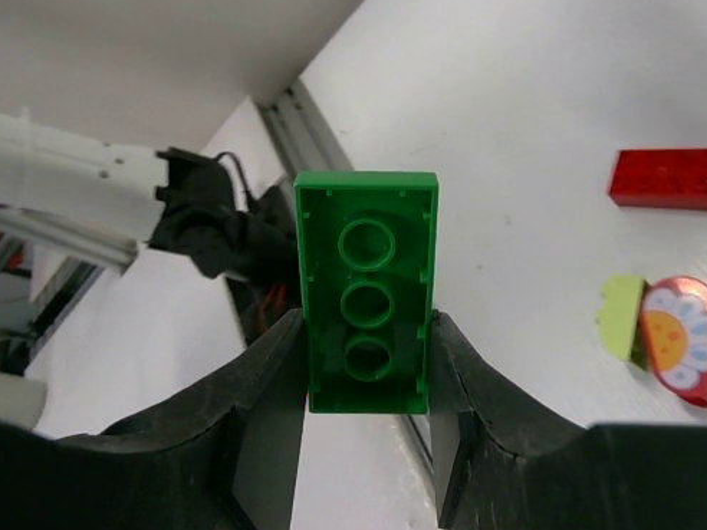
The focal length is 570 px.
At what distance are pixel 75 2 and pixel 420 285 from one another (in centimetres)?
65.2

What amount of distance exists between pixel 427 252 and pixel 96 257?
78.2cm

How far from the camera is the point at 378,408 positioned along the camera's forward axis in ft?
0.49

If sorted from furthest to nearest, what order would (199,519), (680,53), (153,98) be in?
(153,98) → (680,53) → (199,519)

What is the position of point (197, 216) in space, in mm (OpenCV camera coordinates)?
(-125, -40, 462)

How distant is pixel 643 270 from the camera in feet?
1.07

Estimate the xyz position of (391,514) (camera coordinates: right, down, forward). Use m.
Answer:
(0.026, 0.169, 0.384)

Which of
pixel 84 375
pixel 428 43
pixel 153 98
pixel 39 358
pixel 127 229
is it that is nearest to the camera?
pixel 127 229

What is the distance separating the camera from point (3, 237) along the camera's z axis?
131.1 centimetres

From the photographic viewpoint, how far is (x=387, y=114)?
0.55 m

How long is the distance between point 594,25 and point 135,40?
51.4 centimetres

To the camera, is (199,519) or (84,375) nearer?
(199,519)

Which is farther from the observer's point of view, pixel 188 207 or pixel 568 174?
pixel 188 207

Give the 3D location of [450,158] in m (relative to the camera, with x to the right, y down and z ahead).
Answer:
(0.082, -0.090, 0.471)

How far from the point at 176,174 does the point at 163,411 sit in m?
0.41

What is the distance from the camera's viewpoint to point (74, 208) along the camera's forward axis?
0.44 meters

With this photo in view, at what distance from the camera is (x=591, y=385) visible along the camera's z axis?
0.33 meters

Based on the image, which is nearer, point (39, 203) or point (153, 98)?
point (39, 203)

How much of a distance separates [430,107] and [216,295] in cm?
31.6

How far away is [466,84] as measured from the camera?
0.49m

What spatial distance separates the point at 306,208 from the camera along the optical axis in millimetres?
127

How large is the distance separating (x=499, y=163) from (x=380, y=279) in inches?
12.91

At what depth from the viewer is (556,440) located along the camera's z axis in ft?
0.22
